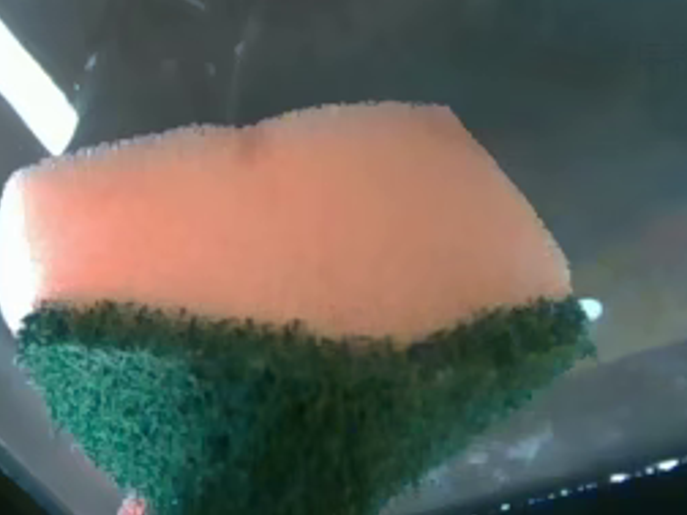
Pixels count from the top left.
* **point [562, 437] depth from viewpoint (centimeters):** 20
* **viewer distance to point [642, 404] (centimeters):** 20
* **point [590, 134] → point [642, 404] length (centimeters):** 7
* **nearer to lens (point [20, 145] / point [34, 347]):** point [34, 347]
